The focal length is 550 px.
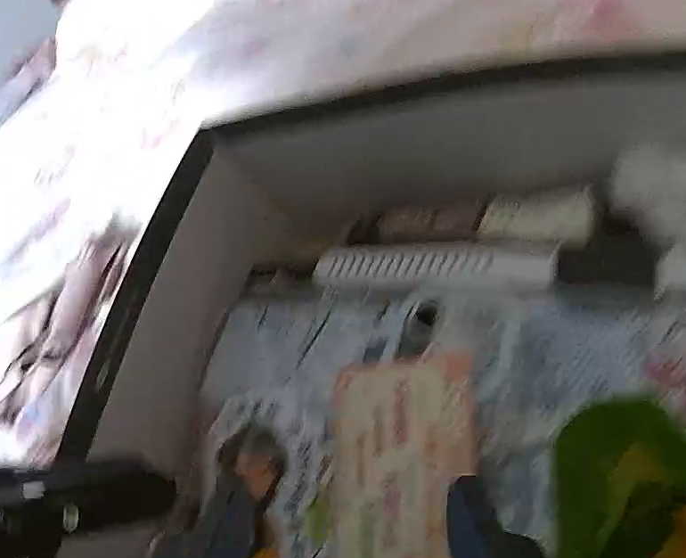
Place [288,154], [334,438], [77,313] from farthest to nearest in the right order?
[77,313], [288,154], [334,438]

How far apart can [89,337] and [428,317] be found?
0.306 meters

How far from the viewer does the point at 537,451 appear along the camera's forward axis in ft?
0.587

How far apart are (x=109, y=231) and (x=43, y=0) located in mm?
2324

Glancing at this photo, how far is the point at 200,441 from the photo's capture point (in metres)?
0.233

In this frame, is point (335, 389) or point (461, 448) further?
point (335, 389)

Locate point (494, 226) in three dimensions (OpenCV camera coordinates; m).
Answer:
(0.064, -0.023, 0.227)

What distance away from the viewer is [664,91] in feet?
0.580

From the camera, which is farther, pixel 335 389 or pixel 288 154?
pixel 288 154

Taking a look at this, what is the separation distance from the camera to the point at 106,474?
15.5 centimetres

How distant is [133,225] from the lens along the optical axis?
1.473 ft

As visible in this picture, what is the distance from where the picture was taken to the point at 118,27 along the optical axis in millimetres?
765

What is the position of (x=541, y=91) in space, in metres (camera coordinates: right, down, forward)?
(0.077, -0.076, 0.198)

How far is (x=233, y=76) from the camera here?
456mm

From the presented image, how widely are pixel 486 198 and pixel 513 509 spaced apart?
0.470 ft

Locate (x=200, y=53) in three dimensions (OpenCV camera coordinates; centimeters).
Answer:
(-14.3, -23.0, 51.0)

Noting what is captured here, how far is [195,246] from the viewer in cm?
26.4

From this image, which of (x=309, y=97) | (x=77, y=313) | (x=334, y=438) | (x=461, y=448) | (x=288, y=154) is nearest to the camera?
(x=461, y=448)

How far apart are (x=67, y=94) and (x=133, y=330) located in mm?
633

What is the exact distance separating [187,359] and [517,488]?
16.1 centimetres

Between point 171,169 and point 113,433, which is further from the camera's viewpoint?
point 171,169

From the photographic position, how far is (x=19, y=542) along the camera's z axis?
10.9cm

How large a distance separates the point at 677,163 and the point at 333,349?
162 millimetres
